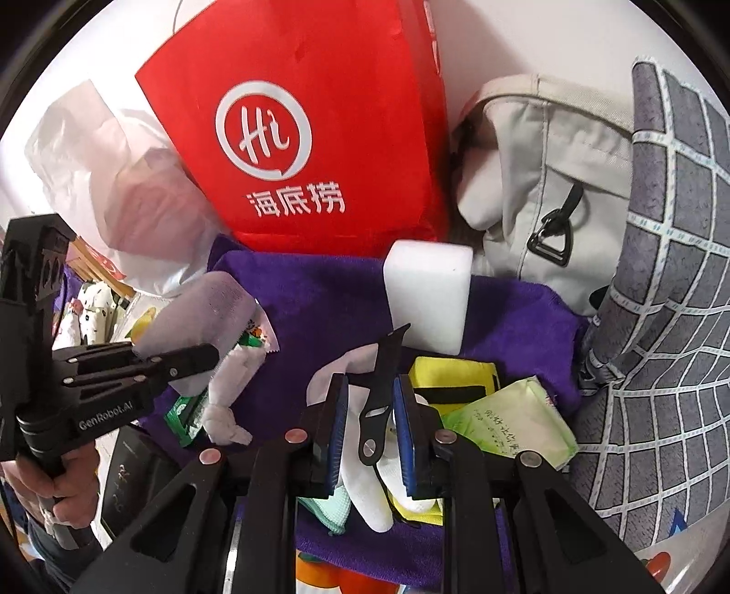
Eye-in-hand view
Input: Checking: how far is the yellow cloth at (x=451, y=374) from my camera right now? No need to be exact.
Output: about 17 centimetres
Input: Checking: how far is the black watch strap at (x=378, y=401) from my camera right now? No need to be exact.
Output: about 16 centimetres
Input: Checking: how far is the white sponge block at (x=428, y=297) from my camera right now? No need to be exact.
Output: about 16 centimetres
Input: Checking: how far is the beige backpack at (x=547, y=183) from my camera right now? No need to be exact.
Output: about 14 centimetres
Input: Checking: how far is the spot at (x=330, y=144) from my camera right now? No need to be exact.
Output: about 16 centimetres
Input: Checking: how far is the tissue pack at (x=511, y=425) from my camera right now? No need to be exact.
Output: about 12 centimetres
